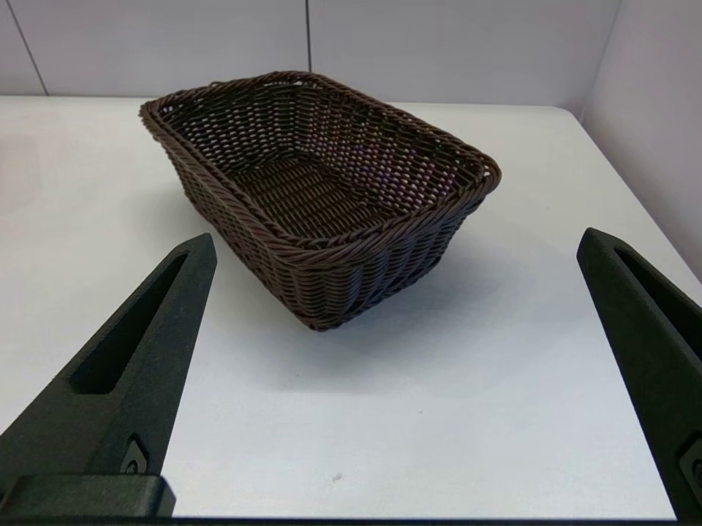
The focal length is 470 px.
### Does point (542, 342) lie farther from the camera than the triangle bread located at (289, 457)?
This photo doesn't show any triangle bread.

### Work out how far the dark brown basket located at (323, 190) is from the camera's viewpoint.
Approximately 469 millimetres.

